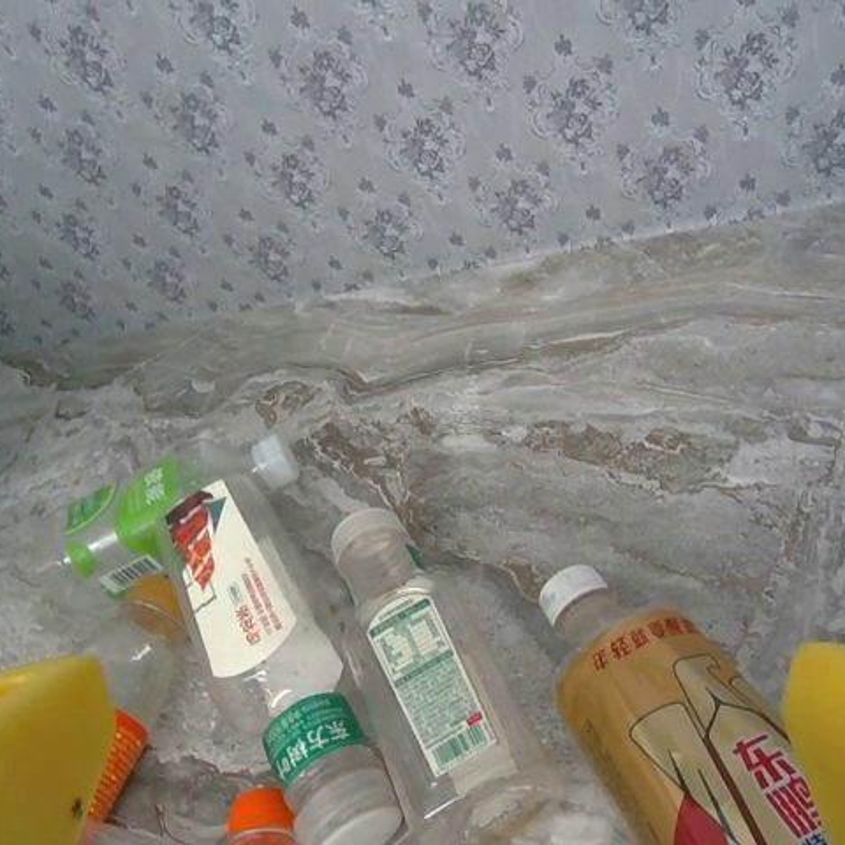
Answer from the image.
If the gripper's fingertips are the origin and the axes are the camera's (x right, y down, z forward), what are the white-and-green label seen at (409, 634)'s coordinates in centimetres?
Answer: (-1.4, 5.3, 19.5)
